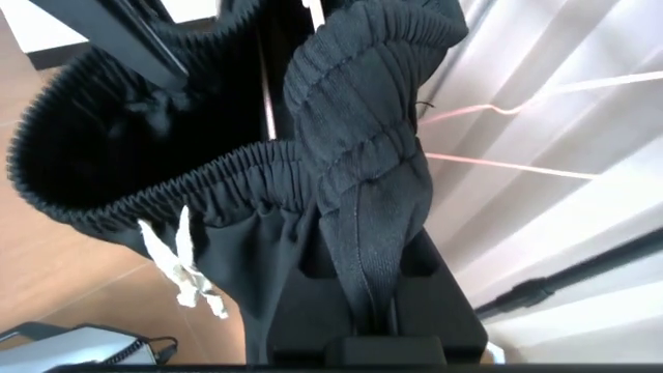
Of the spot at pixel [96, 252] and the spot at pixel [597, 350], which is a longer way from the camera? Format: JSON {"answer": "spot at pixel [96, 252]"}
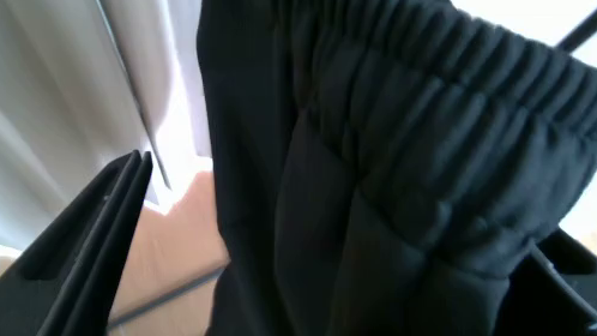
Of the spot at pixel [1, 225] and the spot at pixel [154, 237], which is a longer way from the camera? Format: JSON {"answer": "spot at pixel [154, 237]"}
